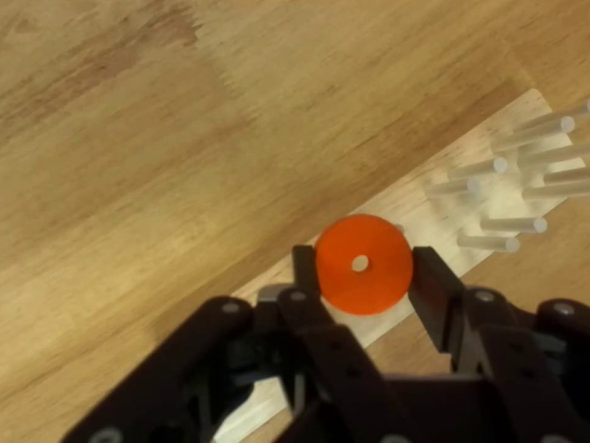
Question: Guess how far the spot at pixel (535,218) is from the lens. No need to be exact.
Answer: It's 7 inches away.

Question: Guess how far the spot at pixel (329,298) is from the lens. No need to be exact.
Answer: It's 7 inches away.

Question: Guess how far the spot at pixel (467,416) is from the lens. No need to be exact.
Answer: It's 3 inches away.

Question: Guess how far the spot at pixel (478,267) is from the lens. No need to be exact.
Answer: It's 9 inches away.

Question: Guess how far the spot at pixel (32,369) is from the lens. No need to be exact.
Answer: It's 7 inches away.

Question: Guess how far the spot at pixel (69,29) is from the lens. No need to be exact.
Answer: It's 8 inches away.

